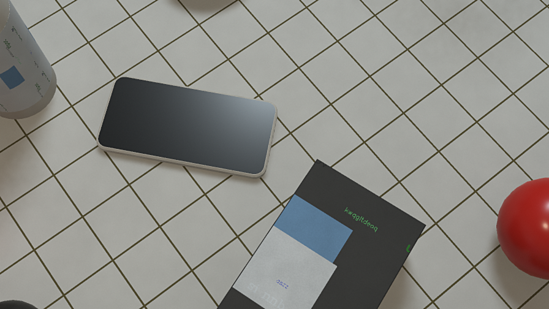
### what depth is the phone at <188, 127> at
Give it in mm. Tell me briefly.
About 551 mm from the camera.

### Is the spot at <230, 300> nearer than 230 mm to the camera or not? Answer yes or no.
No.

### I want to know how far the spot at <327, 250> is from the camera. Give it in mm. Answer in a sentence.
The depth is 454 mm.

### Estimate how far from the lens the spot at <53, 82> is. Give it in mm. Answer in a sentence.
I'd say 562 mm.

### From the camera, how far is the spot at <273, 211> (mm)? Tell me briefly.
About 534 mm from the camera.

